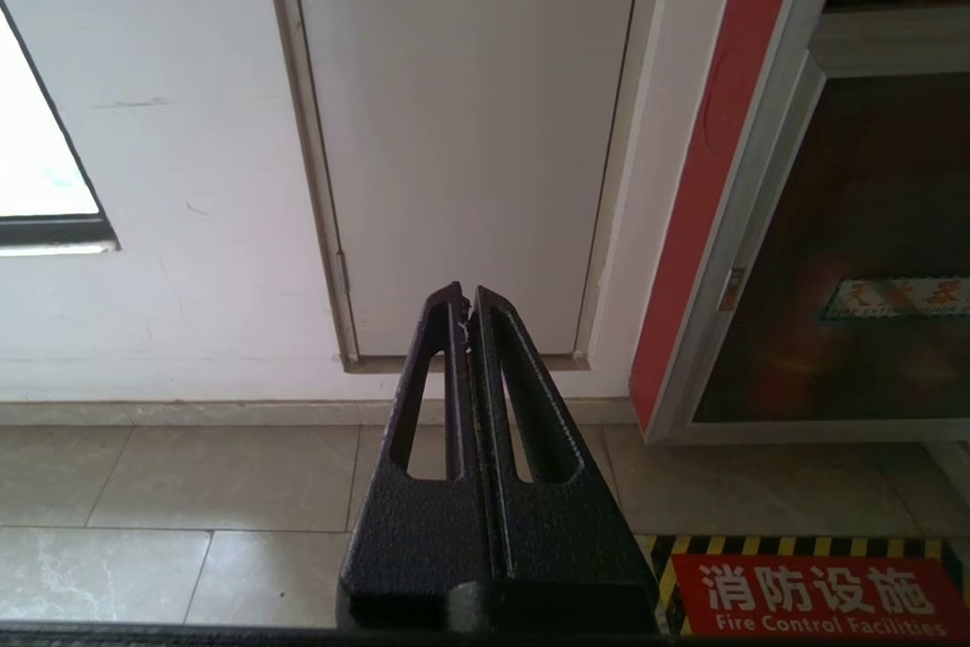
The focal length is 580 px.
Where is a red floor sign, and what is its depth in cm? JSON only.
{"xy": [819, 597], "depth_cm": 110.4}
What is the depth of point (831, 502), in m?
1.235
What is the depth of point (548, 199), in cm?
109.4
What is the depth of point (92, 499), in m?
1.385
